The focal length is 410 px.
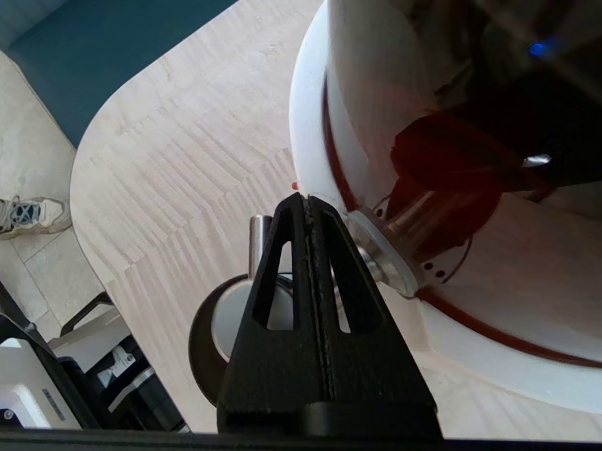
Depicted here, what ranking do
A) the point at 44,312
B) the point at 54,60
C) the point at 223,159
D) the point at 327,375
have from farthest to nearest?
1. the point at 44,312
2. the point at 54,60
3. the point at 223,159
4. the point at 327,375

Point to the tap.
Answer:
(256, 241)

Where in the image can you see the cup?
[198, 360]

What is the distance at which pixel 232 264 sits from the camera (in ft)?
1.23

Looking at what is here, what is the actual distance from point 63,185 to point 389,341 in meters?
1.36

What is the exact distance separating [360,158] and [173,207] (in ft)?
1.03

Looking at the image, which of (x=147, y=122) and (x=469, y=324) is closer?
(x=469, y=324)

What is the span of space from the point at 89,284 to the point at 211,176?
91.3cm

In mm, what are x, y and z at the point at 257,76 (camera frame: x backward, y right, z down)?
(-432, -48, -161)

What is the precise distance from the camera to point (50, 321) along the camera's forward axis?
1105 millimetres

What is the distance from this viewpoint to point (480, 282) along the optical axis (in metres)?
0.12

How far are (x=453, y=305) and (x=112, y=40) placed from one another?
3.208 ft

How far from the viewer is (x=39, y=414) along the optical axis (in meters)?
0.36

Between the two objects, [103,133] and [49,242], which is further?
[49,242]

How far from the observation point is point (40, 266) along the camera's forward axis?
1.15 m

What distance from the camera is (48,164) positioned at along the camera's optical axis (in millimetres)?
1230

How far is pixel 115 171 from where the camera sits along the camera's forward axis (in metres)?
0.41

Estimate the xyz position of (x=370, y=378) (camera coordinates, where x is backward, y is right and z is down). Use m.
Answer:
(-0.074, 0.012, 0.028)

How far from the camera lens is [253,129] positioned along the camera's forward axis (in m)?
0.41
